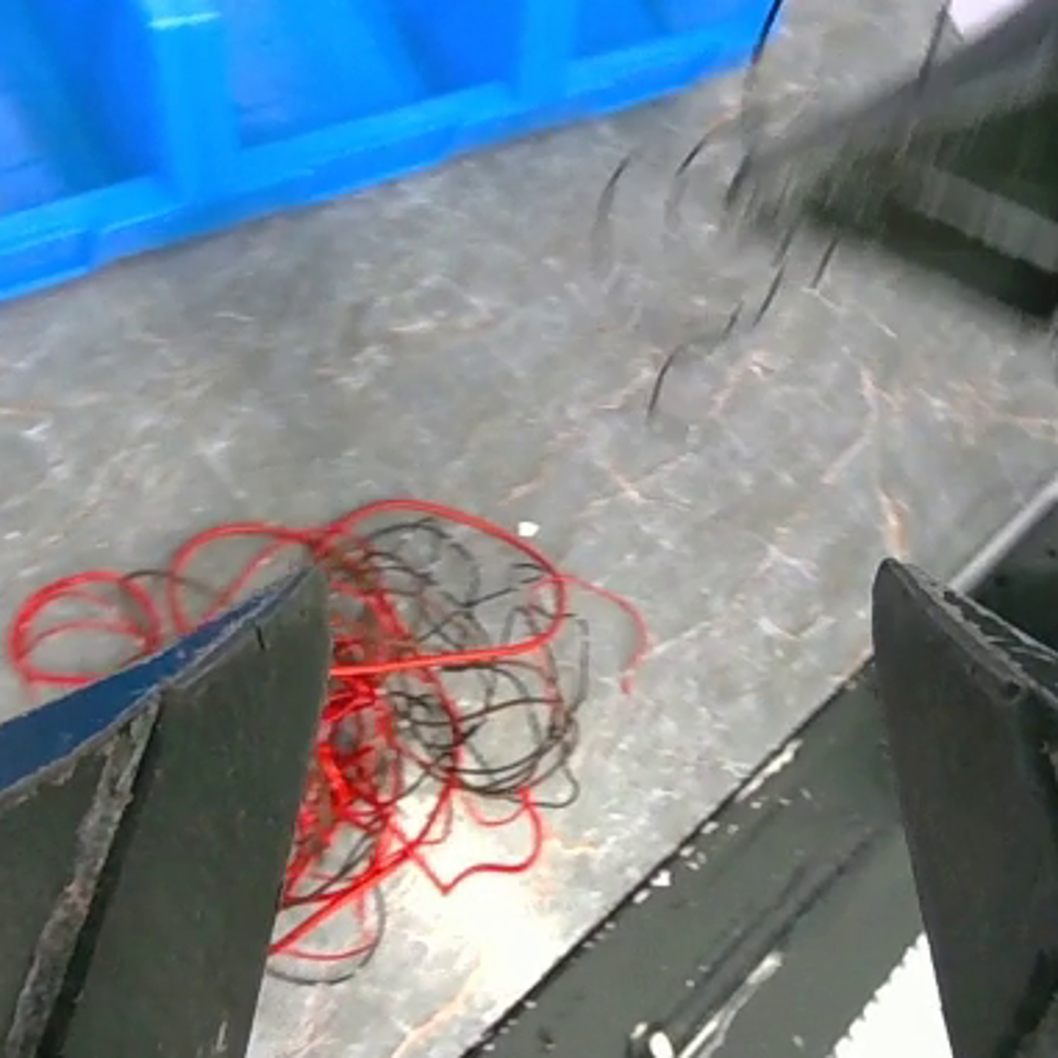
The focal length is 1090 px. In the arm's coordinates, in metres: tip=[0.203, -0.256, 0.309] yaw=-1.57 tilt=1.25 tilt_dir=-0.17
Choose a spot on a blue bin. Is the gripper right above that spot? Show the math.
Blue bin: pixel (37, 37)
Going straight down, the gripper lands at: (249, 754)
Error right in the picture: about -0.111 m
Error up in the picture: about 0.270 m
Picture right, in the arm's axes = (cos(yaw), sin(yaw)) = (cos(-1.57), sin(-1.57)) = (0.001, -1.000)
Picture up, in the arm's axes = (-sin(yaw), cos(yaw)) = (1.000, 0.001)
Move = error right * picture right + error up * picture up = -0.111 * (0.001, -1.000) + 0.270 * (1.000, 0.001) = (0.270, 0.111) m
Goal = tip + move = (0.203, -0.256) + (0.270, 0.111) = (0.473, -0.145) m
Length of the move = sqrt(0.270^2 + 0.111^2) = 0.292 m
Lined up (within 0.02 m)? 0.292 >= 0.02, so no
